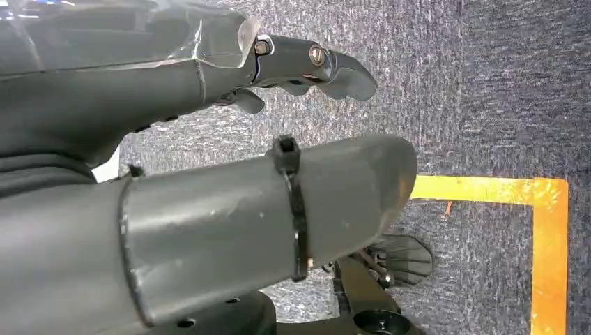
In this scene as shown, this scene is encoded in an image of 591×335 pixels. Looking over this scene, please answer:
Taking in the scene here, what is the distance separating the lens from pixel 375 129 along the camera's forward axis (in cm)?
63.1

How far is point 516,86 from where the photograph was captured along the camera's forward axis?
510 mm

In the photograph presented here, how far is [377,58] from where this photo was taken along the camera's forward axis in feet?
2.065

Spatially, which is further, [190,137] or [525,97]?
[190,137]

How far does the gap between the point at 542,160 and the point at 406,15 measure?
36.7 cm

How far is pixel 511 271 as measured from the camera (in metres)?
0.513

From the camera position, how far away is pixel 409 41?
59.8 centimetres

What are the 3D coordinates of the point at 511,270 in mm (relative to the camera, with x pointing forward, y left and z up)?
(514, -366, -176)

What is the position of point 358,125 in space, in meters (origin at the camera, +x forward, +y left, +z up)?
(0.649, -0.125, 0.094)

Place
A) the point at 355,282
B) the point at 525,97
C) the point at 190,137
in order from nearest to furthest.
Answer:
the point at 355,282, the point at 525,97, the point at 190,137

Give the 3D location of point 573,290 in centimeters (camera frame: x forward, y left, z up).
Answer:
(47.6, -44.0, -19.6)

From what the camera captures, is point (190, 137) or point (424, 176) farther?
point (190, 137)

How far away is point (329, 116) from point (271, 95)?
17.6 centimetres

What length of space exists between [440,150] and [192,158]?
67.7 cm

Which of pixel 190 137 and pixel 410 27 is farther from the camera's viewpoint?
pixel 190 137

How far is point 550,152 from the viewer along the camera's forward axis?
1.603 feet

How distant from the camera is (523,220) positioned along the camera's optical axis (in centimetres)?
50.5

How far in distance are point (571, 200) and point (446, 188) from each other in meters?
0.183

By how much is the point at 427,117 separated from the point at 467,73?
0.339 feet

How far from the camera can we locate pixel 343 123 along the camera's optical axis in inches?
26.22

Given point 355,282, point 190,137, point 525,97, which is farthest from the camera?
point 190,137

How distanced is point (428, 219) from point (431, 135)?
0.162 metres

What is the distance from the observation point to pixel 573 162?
0.475 m
